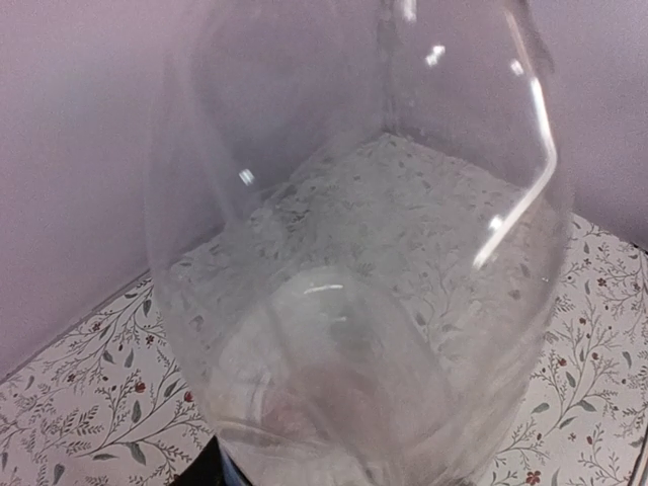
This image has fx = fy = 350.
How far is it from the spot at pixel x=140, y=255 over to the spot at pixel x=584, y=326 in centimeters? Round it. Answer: 69 cm
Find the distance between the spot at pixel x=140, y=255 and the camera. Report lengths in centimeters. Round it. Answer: 52 cm
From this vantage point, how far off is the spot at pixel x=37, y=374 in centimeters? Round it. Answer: 38 cm
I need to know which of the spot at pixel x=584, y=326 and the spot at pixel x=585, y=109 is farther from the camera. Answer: The spot at pixel x=585, y=109
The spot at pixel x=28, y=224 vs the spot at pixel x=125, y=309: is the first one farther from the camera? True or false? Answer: False
